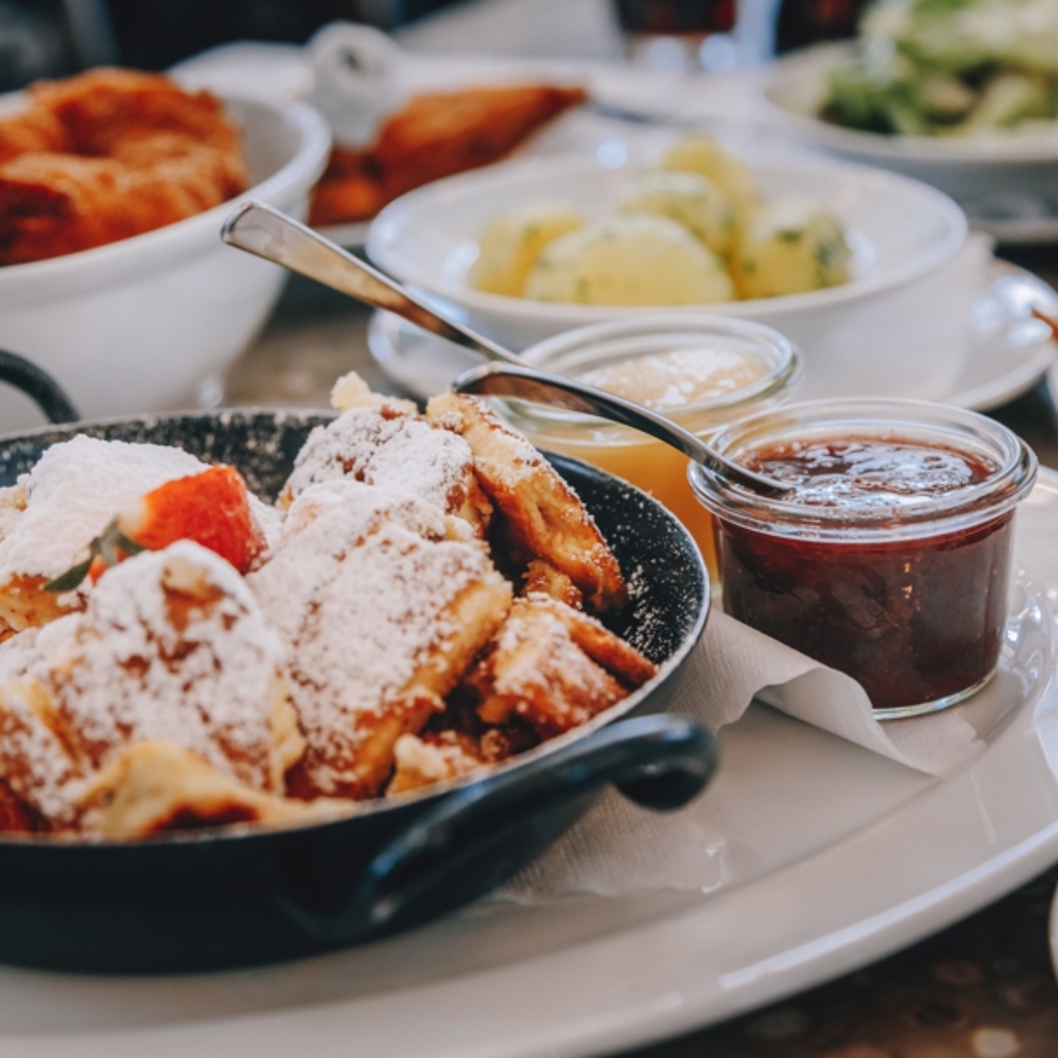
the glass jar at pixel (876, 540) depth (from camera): 16.4 in
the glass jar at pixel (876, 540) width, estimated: 3.2 in
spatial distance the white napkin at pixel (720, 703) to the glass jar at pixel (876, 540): 2.0 in
